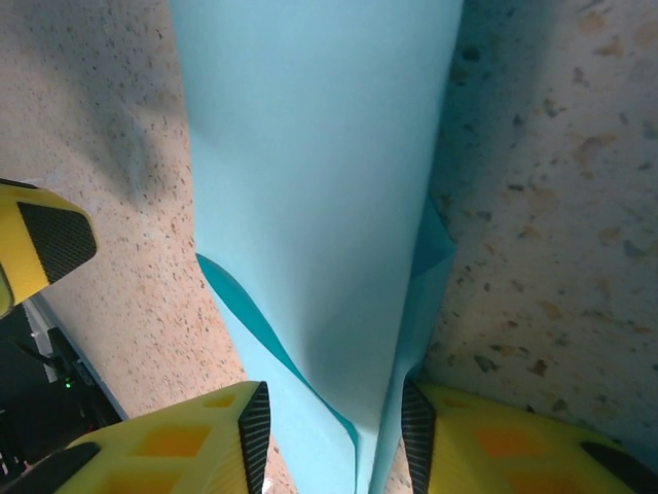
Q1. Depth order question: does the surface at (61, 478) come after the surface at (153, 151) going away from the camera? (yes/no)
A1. no

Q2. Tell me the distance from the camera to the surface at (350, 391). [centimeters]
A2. 10.3

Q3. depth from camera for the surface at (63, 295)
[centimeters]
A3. 37.2

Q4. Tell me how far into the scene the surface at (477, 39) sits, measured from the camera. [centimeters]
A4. 6.1

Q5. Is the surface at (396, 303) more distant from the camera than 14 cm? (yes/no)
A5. no

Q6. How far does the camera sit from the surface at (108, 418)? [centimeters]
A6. 36.4

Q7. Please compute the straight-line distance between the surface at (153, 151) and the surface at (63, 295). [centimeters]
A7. 29.9

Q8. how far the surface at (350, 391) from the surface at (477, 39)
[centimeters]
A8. 8.2

